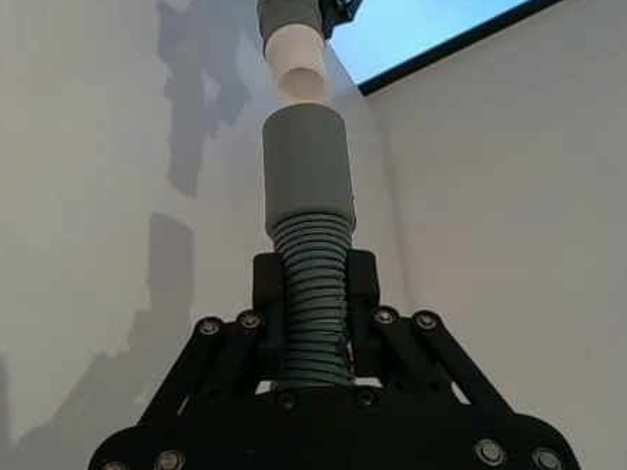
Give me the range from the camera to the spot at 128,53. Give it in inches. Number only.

14.0

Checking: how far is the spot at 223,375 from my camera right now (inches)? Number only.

5.7

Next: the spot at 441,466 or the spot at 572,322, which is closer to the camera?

spot at 441,466

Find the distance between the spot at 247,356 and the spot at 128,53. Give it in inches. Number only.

10.9

